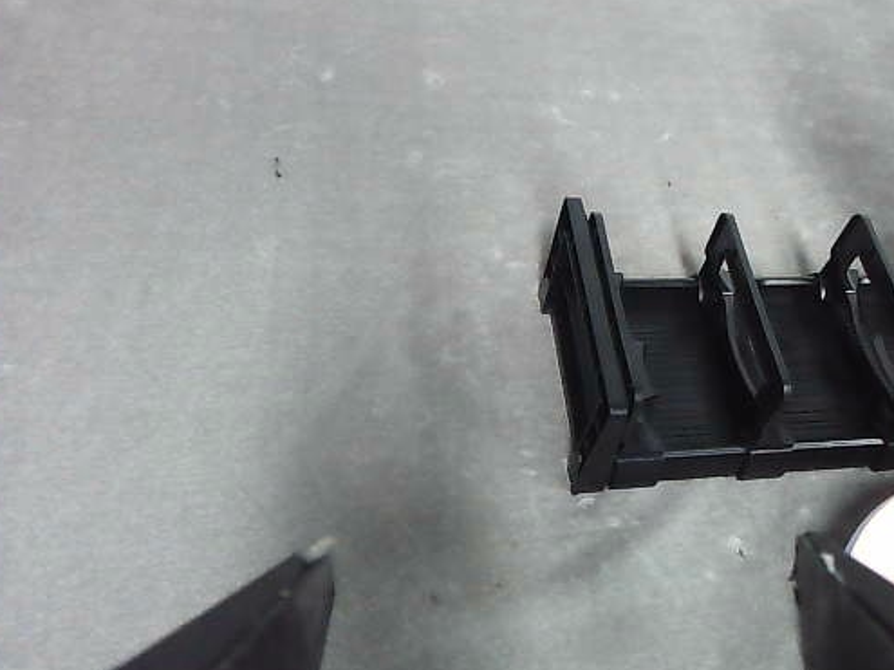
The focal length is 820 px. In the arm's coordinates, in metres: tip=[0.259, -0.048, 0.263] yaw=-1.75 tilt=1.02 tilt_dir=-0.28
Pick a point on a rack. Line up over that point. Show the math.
Rack: pixel (806, 376)
Spot straight below the gripper: below the image
Error right in the image ≈ 0.162 m
Error up in the image ≈ 0.209 m
Image right, in the arm's axes = (cos(yaw), sin(yaw)) = (cos(-1.75), sin(-1.75)) = (-0.178, -0.984)
Image up, in the arm's axes = (-sin(yaw), cos(yaw)) = (0.984, -0.178)
Move = error right × image right + error up × image up = 0.162 × (-0.178, -0.984) + 0.209 × (0.984, -0.178) = (0.177, -0.197) m
Target = tip + move = (0.259, -0.048) + (0.177, -0.197) = (0.436, -0.245) m
Length of the move = √(0.177² + (-0.197)²) = 0.265 m
Lined up already (within 0.02 m)? 0.265 ≥ 0.02, so no
